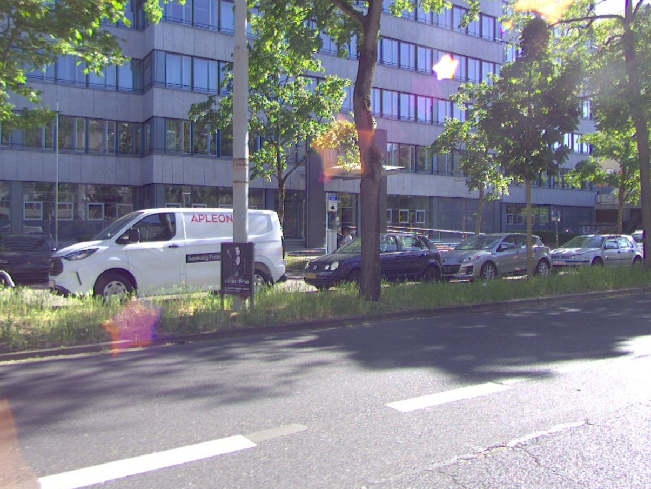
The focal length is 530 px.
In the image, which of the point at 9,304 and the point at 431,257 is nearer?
the point at 9,304

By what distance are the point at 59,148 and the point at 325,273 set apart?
74.1 ft

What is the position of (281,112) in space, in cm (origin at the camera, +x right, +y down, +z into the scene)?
(-195, -550, 2289)

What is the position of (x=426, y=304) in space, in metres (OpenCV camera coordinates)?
(1.96, 1.14, 10.88)

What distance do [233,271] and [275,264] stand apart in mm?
2752

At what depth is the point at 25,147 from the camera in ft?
90.6

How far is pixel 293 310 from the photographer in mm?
9375

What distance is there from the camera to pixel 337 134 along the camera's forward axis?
76.7 ft

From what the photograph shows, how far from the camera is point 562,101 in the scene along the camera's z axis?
14549mm

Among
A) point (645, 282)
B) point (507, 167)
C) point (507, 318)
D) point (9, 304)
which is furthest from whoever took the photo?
point (645, 282)

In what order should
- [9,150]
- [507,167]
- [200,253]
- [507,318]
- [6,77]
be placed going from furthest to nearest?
[9,150] > [507,167] > [200,253] > [507,318] > [6,77]

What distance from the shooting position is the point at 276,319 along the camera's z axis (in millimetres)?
8848

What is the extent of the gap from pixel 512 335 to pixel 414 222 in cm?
3663

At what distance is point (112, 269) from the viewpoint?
1004cm

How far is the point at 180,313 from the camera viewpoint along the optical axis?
8.56m

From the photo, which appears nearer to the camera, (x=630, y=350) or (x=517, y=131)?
(x=630, y=350)

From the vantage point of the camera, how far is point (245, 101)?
30.9 feet

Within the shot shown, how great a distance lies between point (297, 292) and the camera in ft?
33.0

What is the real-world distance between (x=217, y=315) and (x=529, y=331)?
483cm

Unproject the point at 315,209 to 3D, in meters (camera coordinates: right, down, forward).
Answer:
(-0.68, -2.06, 32.56)

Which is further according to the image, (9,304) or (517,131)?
(517,131)

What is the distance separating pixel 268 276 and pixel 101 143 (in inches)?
892

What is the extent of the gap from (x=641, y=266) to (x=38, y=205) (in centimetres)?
2810
